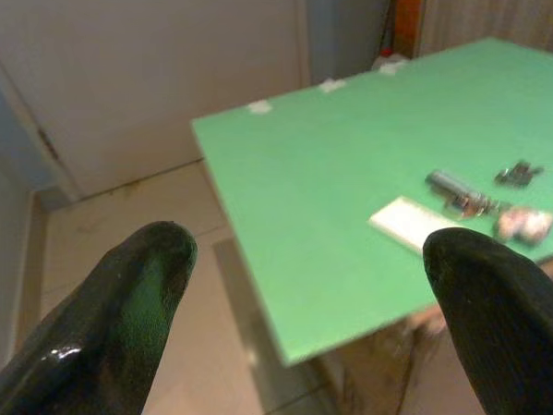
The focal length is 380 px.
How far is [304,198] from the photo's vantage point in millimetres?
428

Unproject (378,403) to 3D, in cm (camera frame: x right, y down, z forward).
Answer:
(12.5, 24.2, 46.0)

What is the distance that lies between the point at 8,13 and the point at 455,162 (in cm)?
104.8

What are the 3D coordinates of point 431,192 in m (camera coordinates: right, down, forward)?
(0.168, -0.016, 0.407)

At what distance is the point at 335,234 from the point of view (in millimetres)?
379

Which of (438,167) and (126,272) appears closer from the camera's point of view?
(126,272)

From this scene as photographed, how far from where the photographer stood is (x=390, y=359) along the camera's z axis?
365 mm

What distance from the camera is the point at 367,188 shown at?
0.427m

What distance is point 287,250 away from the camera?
1.212ft

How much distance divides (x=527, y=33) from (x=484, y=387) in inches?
37.88

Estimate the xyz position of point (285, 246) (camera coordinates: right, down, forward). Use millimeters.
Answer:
(9, 39, 375)

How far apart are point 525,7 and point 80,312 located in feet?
3.312

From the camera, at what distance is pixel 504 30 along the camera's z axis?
0.830 meters

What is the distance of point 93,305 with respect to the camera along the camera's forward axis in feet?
0.206

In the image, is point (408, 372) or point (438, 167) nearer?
point (408, 372)

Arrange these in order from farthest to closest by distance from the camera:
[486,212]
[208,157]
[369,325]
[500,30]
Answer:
[500,30] → [208,157] → [486,212] → [369,325]

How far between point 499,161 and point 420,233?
6.38 inches

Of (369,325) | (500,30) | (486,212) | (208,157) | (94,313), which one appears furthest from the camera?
(500,30)

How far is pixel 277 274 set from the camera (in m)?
0.348

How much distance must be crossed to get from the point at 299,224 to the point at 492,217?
0.191 m

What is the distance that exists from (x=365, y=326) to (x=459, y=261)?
232mm

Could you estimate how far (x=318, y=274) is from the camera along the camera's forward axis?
0.344 meters

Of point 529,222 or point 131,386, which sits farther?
point 529,222
